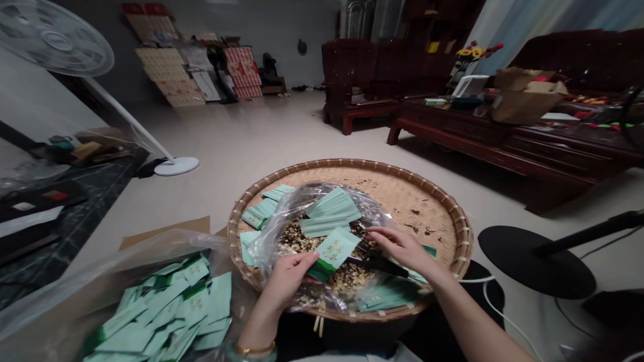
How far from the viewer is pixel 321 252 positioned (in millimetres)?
314

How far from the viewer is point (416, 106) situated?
1537 mm

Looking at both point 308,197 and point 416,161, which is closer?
point 308,197

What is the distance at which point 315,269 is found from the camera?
1.011 feet

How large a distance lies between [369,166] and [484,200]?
1082mm

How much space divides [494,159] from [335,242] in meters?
1.41

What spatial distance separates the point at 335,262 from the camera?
1.005 feet

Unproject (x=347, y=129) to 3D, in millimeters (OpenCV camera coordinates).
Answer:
(291, -767, 1976)

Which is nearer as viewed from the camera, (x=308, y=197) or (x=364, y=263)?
(x=364, y=263)

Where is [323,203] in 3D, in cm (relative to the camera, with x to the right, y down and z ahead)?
(0.4, 7.7, 44.6)

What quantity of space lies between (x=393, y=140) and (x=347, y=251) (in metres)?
1.80

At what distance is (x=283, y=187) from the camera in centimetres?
71.8

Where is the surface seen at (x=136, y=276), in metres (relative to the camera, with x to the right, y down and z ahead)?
(-0.588, 0.403, 0.554)

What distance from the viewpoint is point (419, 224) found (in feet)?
1.73

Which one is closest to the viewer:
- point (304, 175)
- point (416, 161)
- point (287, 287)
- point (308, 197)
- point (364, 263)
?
point (287, 287)

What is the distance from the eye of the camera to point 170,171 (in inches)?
61.83

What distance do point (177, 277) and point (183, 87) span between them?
472.9 cm

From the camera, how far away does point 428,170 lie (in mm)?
1609

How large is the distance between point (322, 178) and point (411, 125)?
1259mm

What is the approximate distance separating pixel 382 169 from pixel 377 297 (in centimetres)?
57.1

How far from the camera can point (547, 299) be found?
0.72 meters

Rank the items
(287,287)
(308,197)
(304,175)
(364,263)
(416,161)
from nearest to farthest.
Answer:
(287,287)
(364,263)
(308,197)
(304,175)
(416,161)

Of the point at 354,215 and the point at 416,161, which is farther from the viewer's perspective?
the point at 416,161
